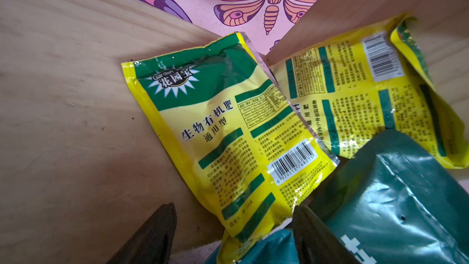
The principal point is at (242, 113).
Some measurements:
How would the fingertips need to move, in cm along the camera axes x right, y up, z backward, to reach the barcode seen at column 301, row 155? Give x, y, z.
(4.8, 2.2, -3.4)
